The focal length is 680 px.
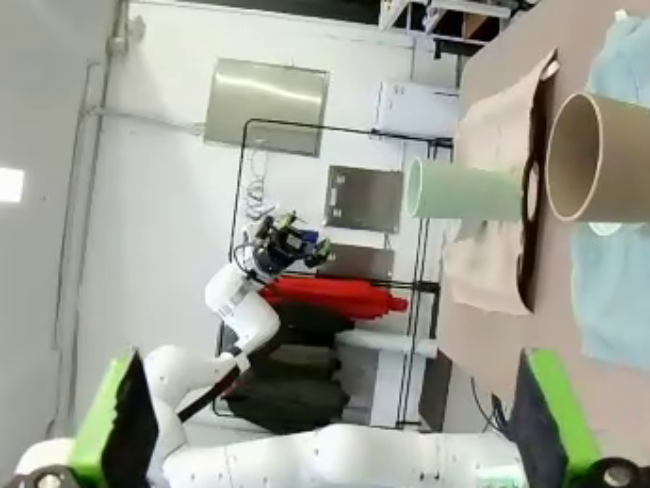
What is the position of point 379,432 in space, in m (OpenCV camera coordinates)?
(0.096, 0.333, 1.172)

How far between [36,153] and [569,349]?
343.6 cm

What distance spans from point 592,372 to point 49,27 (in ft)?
11.609

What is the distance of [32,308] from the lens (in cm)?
371.3

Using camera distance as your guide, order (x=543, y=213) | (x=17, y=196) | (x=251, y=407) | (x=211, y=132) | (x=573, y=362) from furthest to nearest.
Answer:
(x=211, y=132)
(x=251, y=407)
(x=17, y=196)
(x=543, y=213)
(x=573, y=362)

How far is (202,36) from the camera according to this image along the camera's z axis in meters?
4.535

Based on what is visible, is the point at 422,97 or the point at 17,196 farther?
the point at 422,97

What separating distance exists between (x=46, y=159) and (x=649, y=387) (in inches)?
146.99

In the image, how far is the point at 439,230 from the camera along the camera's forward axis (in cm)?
459.0

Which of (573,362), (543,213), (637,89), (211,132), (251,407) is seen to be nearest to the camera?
(637,89)

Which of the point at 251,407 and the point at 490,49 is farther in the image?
the point at 251,407

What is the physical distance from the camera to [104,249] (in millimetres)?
4504

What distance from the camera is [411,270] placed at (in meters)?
4.587

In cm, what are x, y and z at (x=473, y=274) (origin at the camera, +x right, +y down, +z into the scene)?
(24.6, 5.2, 111.6)

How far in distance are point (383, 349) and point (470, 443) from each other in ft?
10.880

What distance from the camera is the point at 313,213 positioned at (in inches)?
179.15

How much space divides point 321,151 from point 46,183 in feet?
5.946

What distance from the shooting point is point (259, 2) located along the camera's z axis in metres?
4.556

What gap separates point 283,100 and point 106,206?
4.636 feet

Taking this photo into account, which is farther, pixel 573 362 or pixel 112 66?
pixel 112 66

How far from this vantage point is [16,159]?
3270 millimetres

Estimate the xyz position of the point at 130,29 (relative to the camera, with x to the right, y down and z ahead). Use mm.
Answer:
(-1373, -1498, 4516)

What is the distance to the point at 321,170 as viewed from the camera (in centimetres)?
454.9
